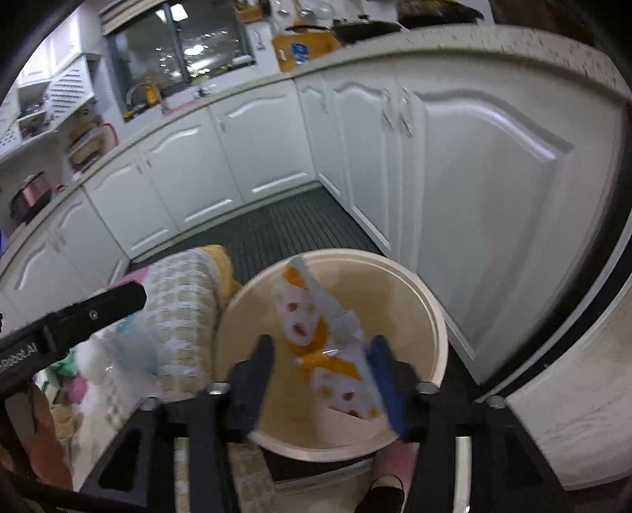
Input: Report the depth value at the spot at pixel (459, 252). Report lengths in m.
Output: 0.441 m
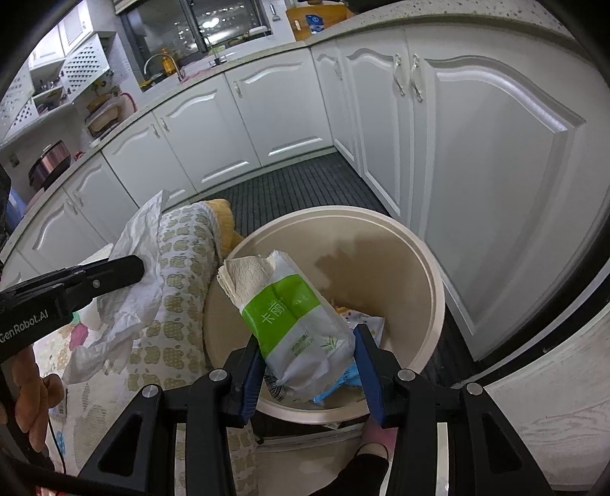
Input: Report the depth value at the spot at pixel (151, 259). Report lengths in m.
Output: 0.132 m
